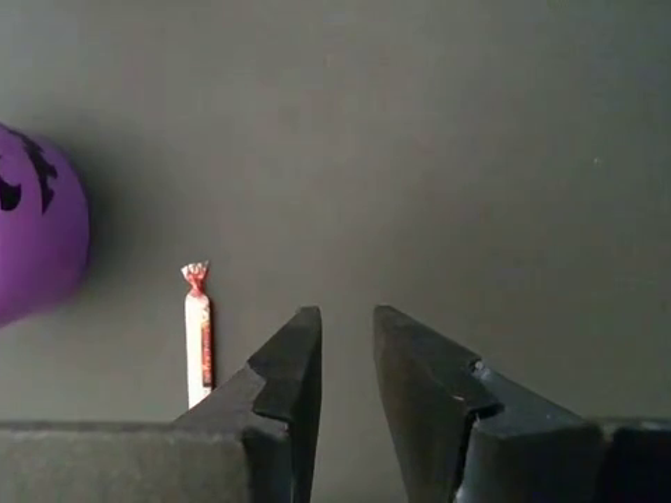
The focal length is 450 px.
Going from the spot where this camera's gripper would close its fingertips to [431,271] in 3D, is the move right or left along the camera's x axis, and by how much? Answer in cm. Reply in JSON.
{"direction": "right", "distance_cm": 4.4}

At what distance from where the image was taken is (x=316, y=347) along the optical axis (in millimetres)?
89

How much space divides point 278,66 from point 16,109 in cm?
16.1

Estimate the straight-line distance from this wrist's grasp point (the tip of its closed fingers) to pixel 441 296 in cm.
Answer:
12.7

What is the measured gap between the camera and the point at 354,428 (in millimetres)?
237

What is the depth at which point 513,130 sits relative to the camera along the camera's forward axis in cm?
21.7

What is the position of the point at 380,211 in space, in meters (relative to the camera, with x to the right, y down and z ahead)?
(0.022, -0.020, 0.228)

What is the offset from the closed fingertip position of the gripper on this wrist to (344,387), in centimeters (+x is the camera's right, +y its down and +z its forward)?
(0.2, 5.1, 12.6)

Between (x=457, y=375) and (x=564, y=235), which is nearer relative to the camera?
(x=457, y=375)

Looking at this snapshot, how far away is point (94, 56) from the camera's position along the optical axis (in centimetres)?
24.4

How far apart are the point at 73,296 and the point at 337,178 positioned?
6.71 inches

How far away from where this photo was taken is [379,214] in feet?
0.748

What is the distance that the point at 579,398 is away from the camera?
0.220 meters

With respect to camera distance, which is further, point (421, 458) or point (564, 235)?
point (564, 235)

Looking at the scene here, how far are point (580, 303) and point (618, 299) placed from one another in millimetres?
16

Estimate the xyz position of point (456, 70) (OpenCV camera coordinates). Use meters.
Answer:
(0.057, -0.085, 0.218)

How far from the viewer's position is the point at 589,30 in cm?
20.9

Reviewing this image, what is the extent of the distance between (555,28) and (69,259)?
26.6 centimetres

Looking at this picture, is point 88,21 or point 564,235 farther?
point 88,21

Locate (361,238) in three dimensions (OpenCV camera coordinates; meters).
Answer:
(0.013, -0.007, 0.230)

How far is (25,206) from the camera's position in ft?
0.646

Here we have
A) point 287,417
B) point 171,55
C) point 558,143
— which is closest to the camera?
point 287,417

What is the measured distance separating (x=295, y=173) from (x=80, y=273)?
0.139 meters

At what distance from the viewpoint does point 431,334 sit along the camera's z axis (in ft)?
0.292

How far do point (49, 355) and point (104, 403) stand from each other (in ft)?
0.148

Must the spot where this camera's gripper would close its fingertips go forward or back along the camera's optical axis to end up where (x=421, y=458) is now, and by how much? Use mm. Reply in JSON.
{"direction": "back", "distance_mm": 34}

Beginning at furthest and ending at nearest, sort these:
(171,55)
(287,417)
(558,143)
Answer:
(171,55) → (558,143) → (287,417)
